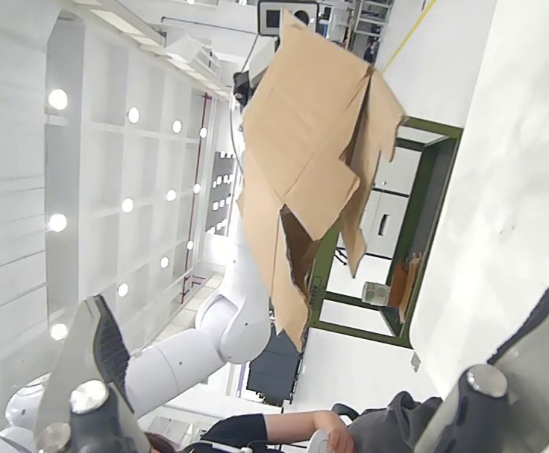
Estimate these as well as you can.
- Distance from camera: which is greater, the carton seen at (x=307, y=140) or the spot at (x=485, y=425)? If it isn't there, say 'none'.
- The carton seen at (x=307, y=140)
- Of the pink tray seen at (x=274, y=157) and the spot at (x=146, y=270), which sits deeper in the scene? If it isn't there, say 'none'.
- none
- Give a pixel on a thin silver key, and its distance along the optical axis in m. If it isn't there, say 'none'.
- none
